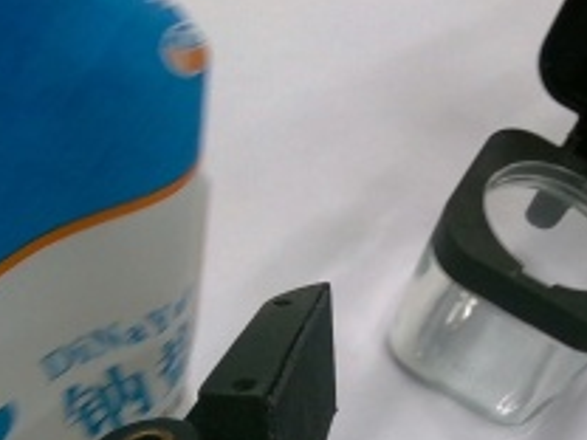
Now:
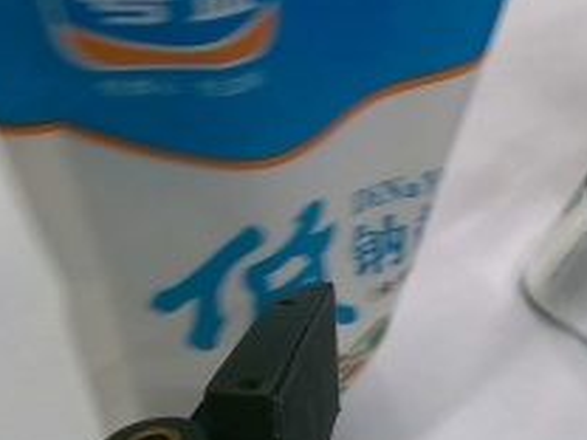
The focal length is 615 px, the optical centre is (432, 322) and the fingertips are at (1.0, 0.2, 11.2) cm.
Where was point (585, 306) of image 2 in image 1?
[457, 360]
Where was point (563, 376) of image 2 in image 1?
out of view
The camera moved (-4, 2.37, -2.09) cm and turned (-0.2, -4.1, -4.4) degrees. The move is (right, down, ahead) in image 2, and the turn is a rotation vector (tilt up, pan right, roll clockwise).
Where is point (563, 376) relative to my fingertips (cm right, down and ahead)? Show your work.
In image 1: out of view, so can't triangulate
Depth ≈ 26.0 cm
Right of the camera = (x - centre x) × depth / focal length = (563 - 432) × 26.0 / 615 = 5.5 cm
Down from the camera = (y - centre y) × depth / focal length = (376 - 322) × 26.0 / 615 = 2.3 cm
From the fingertips = (right, down, depth) - fingertips = (5.5, 2.3, 26.0) - (1.0, 0.2, 11.2) = (4.5, 2.1, 14.8) cm
Between the fingers? no
